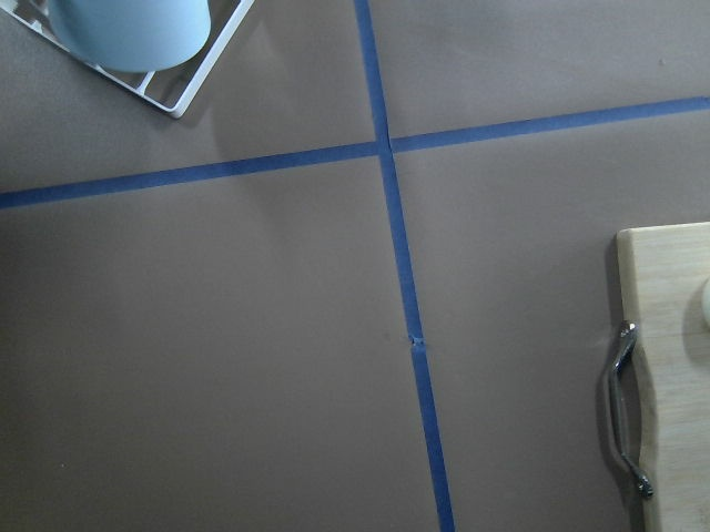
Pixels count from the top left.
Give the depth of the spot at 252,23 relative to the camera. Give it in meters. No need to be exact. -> ~0.35 m
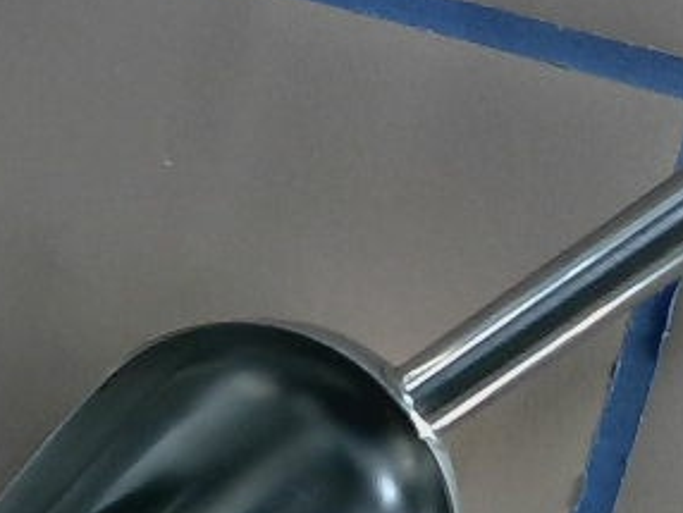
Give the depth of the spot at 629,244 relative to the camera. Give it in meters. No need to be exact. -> ~0.23 m
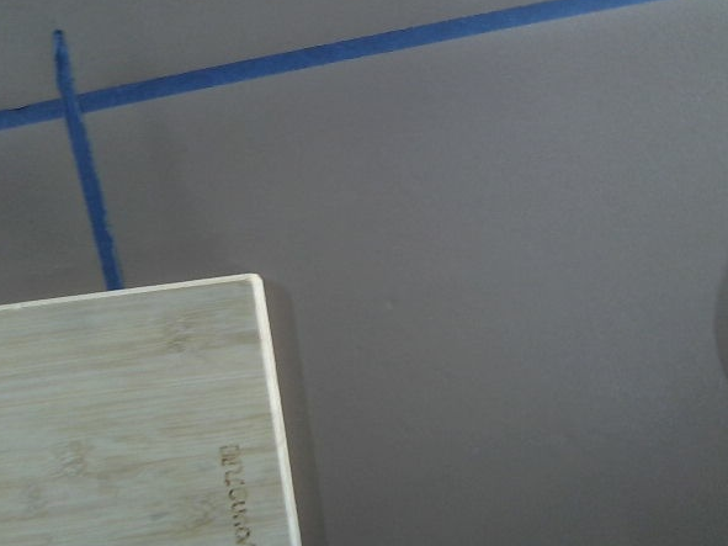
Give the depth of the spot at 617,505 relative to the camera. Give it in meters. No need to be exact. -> ~0.33 m
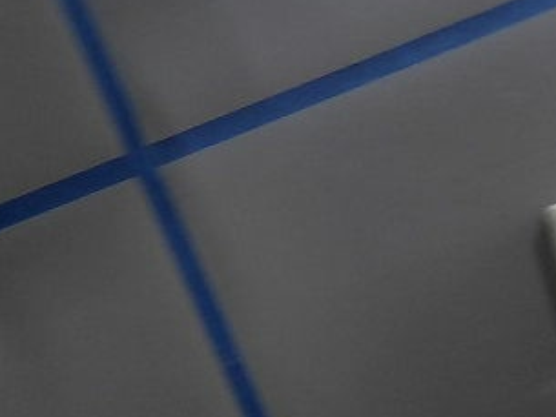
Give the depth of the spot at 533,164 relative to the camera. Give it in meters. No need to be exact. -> ~0.36 m
